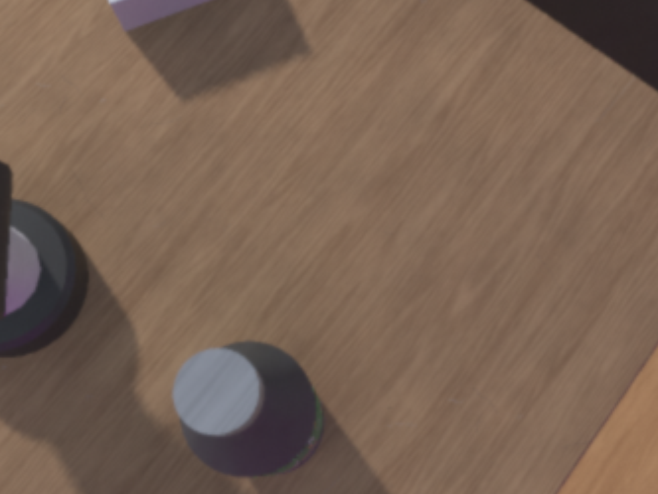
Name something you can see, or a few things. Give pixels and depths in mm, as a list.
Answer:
- bottle (236, 400): 328 mm

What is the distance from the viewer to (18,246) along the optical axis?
51.4 centimetres

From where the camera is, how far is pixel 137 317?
0.57 m

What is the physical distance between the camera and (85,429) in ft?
1.82

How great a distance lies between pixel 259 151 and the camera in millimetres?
593

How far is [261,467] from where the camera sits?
0.41 m
